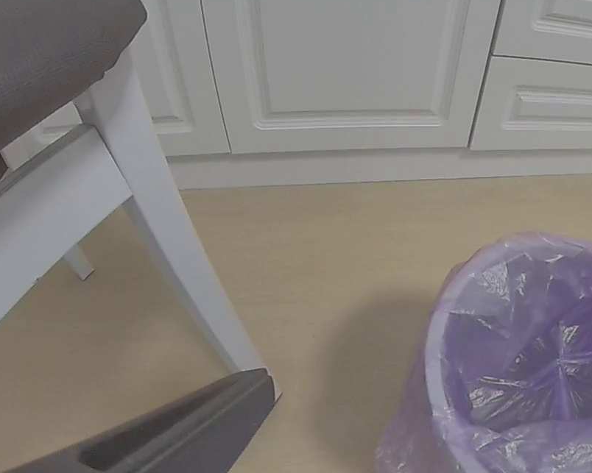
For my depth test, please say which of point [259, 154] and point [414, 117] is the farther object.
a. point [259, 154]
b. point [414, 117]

a. point [259, 154]

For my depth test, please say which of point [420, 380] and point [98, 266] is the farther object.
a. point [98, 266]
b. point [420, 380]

a. point [98, 266]

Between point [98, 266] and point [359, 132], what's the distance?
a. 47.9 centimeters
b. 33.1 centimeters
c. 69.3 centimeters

a. 47.9 centimeters

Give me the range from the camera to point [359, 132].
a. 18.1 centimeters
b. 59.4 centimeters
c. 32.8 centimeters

b. 59.4 centimeters

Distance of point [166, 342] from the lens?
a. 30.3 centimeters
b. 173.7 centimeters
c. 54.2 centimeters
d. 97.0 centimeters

c. 54.2 centimeters

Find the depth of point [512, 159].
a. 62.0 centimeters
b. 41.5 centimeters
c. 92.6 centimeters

a. 62.0 centimeters

